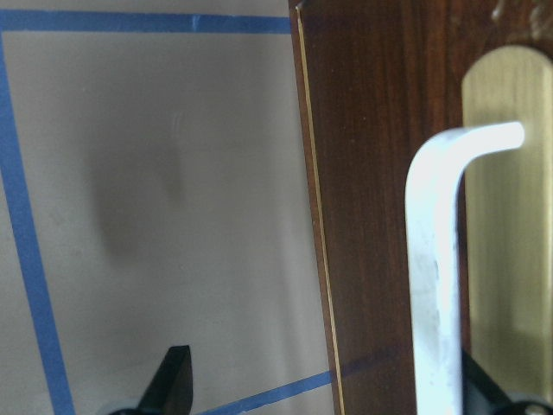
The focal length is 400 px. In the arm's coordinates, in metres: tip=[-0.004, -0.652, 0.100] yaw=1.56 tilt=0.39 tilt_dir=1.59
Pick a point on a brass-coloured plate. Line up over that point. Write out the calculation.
Brass-coloured plate: pixel (511, 224)
Where the gripper would land: (237, 285)
Gap right in the image ≈ 0.042 m
Gap up in the image ≈ 0.055 m
Image right, in the arm's axes = (cos(yaw), sin(yaw)) = (cos(1.56), sin(1.56)) = (0.011, 1.000)
Image up, in the arm's axes = (-sin(yaw), cos(yaw)) = (-1.000, 0.011)
Move = gap right × image right + gap up × image up = 0.042 × (0.011, 1.000) + 0.055 × (-1.000, 0.011) = (-0.055, 0.043) m
Goal = tip + move = (-0.004, -0.652) + (-0.055, 0.043) = (-0.059, -0.609) m
Distance to move = √((-0.055)² + 0.043²) = 0.070 m
Lined up to begin with (within 0.02 m)? 0.070 ≥ 0.02, so no
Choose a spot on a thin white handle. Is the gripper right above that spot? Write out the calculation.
Thin white handle: pixel (435, 277)
Where the gripper would land: (237, 285)
Gap right in the image ≈ 0.016 m
Gap up in the image ≈ 0.042 m
Image right, in the arm's axes = (cos(yaw), sin(yaw)) = (cos(1.56), sin(1.56)) = (0.011, 1.000)
Image up, in the arm's axes = (-sin(yaw), cos(yaw)) = (-1.000, 0.011)
Move = gap right × image right + gap up × image up = 0.016 × (0.011, 1.000) + 0.042 × (-1.000, 0.011) = (-0.042, 0.016) m
Goal = tip + move = (-0.004, -0.652) + (-0.042, 0.016) = (-0.046, -0.636) m
Distance to move = √((-0.042)² + 0.016²) = 0.045 m
Lined up (within 0.02 m)? 0.045 ≥ 0.02, so no
